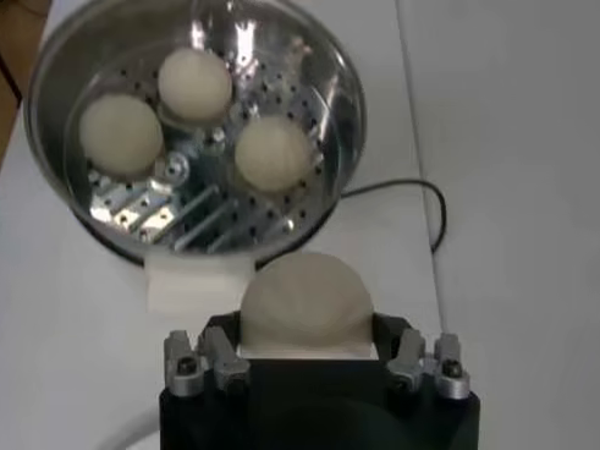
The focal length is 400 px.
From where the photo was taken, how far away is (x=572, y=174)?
681 millimetres

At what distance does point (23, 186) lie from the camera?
0.512m

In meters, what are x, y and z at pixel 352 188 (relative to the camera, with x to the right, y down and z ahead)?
(0.077, -0.053, 0.597)

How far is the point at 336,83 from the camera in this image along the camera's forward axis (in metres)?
0.408

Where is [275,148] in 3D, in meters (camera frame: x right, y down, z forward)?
(-0.023, -0.072, 0.376)

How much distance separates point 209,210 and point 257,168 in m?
0.063

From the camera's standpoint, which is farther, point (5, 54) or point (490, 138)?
point (5, 54)

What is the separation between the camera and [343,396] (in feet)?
0.469

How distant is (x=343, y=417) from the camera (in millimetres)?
130

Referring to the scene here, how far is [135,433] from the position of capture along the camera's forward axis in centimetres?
43.1

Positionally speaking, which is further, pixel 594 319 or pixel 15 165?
pixel 594 319

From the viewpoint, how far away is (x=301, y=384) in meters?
0.149

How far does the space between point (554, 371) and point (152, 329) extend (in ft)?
1.729

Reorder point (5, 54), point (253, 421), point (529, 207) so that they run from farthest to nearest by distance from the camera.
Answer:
1. point (5, 54)
2. point (529, 207)
3. point (253, 421)

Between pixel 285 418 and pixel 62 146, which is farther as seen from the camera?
pixel 62 146

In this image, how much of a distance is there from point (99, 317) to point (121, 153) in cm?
21.9

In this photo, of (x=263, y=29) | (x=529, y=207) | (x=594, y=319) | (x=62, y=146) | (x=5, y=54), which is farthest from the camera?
(x=5, y=54)

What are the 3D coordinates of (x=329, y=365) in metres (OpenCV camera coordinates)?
(0.012, 0.056, 0.162)

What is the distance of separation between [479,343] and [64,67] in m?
0.579

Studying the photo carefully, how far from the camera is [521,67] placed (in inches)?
29.90

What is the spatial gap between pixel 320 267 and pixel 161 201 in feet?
0.705

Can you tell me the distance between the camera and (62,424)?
0.421 meters

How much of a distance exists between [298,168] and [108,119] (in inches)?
7.13
